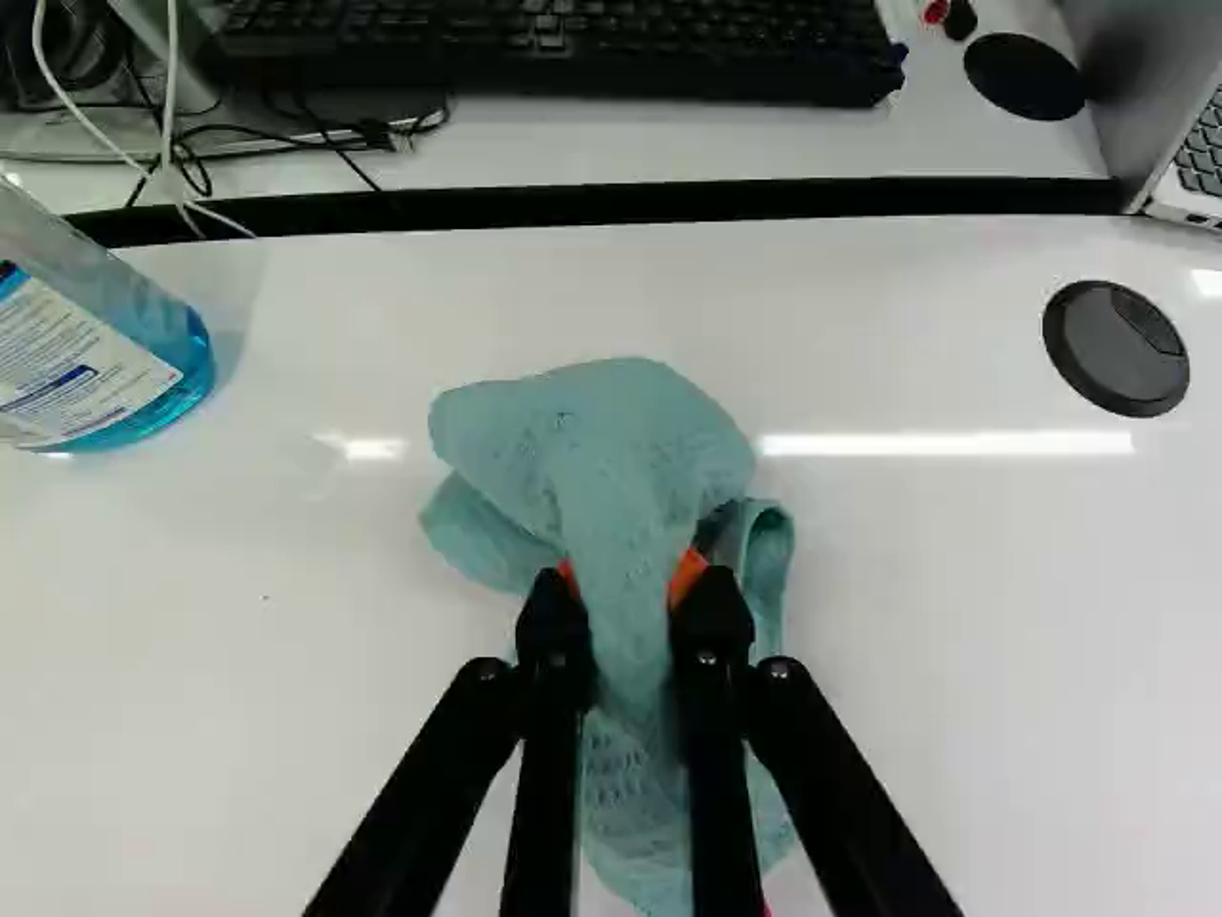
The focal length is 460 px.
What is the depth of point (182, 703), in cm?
20.7
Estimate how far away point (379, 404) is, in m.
0.249
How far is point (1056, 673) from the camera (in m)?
0.211
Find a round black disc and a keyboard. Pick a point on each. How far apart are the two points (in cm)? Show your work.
Round black disc: at (1016, 71), depth ≈ 30.9 cm
Keyboard: at (799, 52), depth ≈ 27.7 cm
Difference across the image ≈ 17.1 cm
Depth difference = 30.9 − 27.7 = 3.2 cm
Straight-line distance = √(difference across the image² + depth difference²) = √(17.1² + 3.2²) = 17.4 cm
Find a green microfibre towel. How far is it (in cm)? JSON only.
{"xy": [587, 463], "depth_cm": 12.1}
